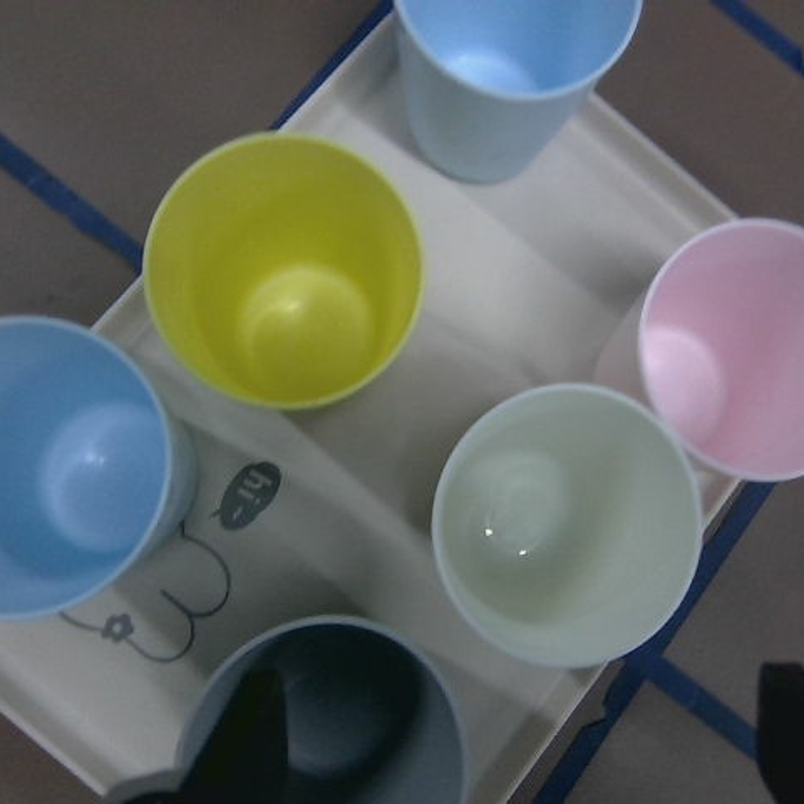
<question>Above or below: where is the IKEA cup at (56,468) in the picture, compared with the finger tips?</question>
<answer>In the picture, the IKEA cup at (56,468) is above the finger tips.</answer>
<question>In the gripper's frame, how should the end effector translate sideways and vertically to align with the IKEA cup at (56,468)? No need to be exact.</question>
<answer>Go 6 in to the left and 1 in up.</answer>
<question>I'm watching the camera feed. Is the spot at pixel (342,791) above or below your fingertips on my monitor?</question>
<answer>The spot at pixel (342,791) appears below the fingertips in the frame.</answer>
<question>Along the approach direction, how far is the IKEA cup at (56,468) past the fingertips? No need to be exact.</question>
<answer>About 5 in, forward only.</answer>
